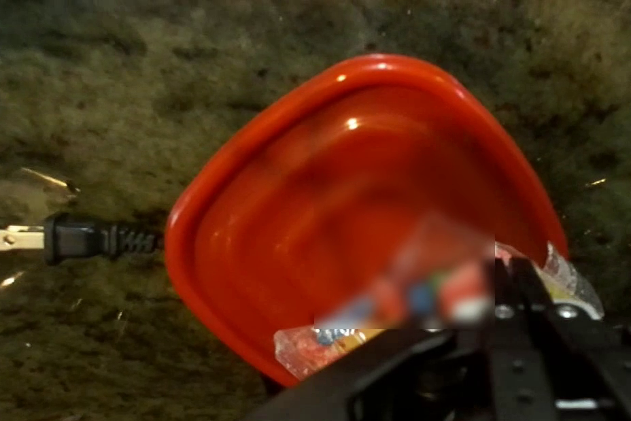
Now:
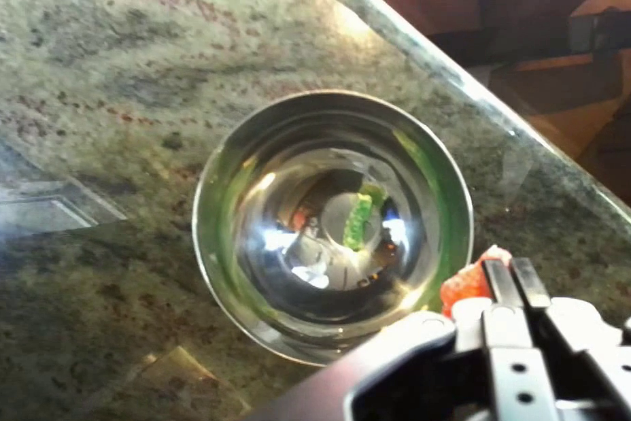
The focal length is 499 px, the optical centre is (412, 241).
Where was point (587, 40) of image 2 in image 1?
out of view
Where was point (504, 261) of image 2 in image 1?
moved
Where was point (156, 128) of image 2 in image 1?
out of view
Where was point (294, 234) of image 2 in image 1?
out of view
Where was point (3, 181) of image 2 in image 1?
out of view
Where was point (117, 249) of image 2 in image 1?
out of view
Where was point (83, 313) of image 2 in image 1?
out of view
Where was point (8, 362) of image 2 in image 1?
out of view
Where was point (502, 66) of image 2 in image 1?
out of view
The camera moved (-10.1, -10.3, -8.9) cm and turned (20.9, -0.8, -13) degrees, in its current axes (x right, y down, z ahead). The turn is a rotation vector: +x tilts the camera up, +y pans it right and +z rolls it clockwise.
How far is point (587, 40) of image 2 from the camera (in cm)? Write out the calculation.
Match in image 1: out of view, so can't triangulate
Depth: about 105.4 cm
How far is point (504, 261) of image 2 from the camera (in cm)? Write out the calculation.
Match in image 1: it moved, so can't triangulate
Depth: about 16.6 cm
